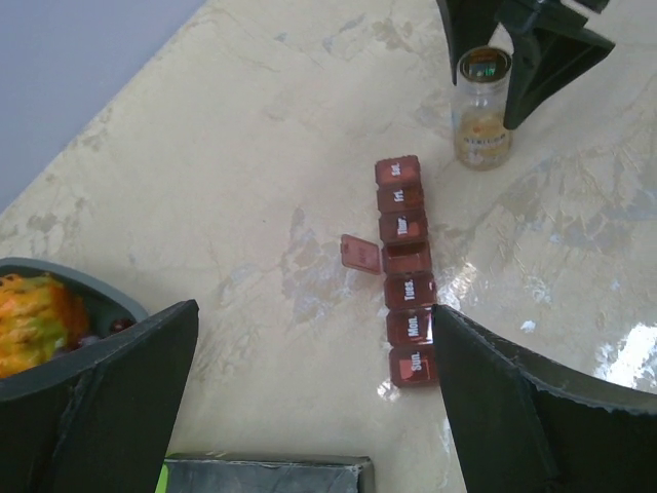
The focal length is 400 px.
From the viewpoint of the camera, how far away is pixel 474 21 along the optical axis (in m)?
0.292

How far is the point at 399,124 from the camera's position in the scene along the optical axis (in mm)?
410

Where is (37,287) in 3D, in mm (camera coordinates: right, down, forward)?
(-251, 31, 334)

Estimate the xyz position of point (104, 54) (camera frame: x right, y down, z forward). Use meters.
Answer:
(-0.309, -0.260, 0.529)

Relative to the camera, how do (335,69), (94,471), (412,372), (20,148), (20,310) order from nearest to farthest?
(94,471)
(412,372)
(20,310)
(335,69)
(20,148)

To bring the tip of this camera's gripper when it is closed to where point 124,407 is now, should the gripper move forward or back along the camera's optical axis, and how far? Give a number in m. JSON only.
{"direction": "back", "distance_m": 0.053}

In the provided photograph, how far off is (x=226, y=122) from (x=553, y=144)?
353mm

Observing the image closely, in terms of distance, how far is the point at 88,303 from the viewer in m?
0.383

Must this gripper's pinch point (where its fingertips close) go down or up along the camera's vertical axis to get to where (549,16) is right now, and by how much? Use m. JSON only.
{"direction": "up", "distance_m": 0.147}

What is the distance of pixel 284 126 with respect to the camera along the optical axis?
1.474 ft

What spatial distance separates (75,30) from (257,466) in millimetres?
548

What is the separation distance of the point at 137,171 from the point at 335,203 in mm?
263

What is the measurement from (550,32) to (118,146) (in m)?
0.493

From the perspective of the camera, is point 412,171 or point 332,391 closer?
point 332,391

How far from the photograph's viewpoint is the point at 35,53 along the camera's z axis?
0.473m

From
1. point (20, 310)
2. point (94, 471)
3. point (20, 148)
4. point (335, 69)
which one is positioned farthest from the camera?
point (20, 148)

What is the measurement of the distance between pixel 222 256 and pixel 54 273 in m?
0.148

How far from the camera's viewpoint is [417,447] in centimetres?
28.6

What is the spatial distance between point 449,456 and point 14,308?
0.350m

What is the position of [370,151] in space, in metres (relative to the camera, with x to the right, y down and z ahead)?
(0.035, -0.099, 0.405)

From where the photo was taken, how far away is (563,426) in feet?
0.215

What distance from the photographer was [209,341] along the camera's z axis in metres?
0.362

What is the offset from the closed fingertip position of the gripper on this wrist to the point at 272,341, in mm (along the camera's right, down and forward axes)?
(-46, 55, 199)

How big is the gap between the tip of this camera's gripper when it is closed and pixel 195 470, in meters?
0.190

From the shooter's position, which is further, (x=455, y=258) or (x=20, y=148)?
(x=20, y=148)

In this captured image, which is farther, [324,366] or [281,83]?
[281,83]

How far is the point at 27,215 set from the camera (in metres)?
0.501
